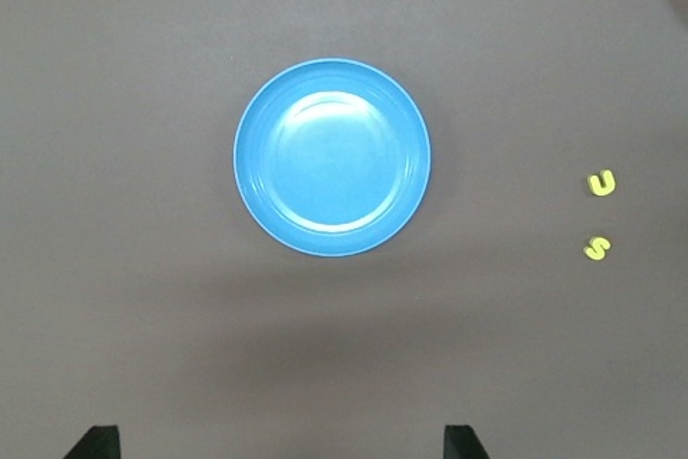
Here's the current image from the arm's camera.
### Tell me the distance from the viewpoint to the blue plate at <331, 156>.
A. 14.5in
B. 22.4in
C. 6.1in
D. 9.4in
B.

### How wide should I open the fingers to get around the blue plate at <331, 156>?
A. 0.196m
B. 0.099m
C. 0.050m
A.

